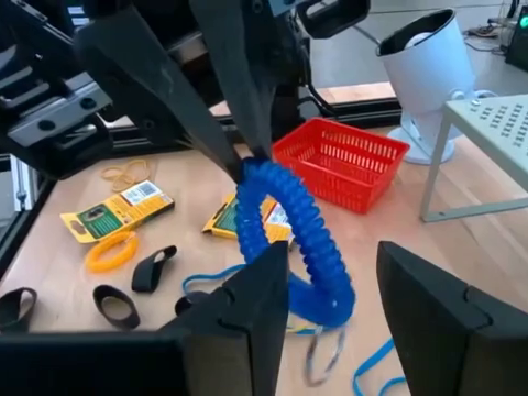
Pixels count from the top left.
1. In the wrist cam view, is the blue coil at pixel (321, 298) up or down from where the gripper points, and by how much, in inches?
0.6 inches down relative to the gripper axis.
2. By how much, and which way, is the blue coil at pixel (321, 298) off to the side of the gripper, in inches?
Should be 0.2 inches to the left.
